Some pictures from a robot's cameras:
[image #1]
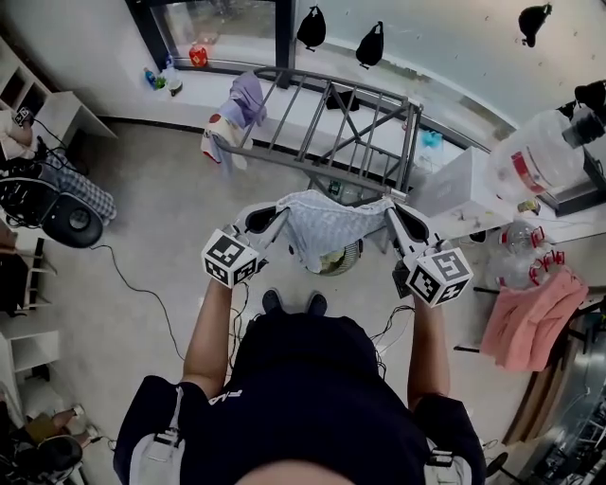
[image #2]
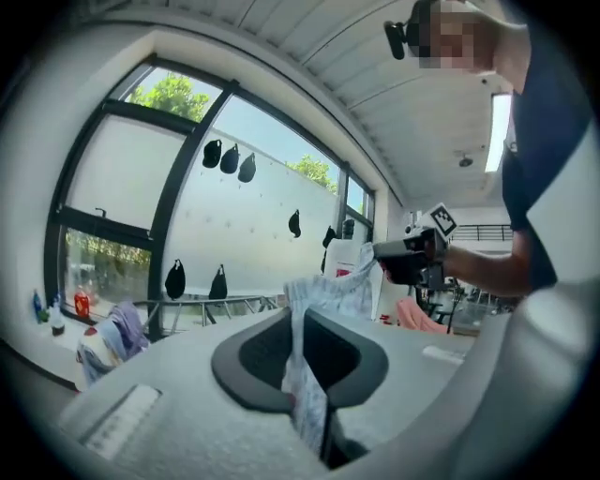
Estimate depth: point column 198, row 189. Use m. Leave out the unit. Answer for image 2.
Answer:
0.9
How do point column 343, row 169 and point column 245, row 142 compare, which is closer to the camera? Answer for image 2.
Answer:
point column 245, row 142
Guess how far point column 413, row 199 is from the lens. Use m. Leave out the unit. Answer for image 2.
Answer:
2.9
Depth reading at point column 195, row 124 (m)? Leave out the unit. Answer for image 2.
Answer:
0.7
